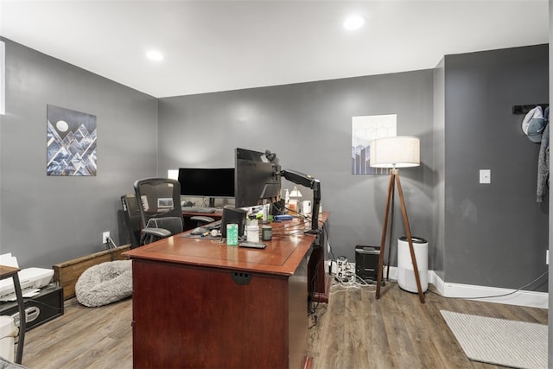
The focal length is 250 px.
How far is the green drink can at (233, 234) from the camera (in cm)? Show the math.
Opposite edges: (232, 223), (232, 246)
Actual span: about 13.1 cm
Span in the image = 246 - 223 = 23 px
Distance = focal length * actual span / span in the image = 250 * 13.1 / 23 = 142.4 cm
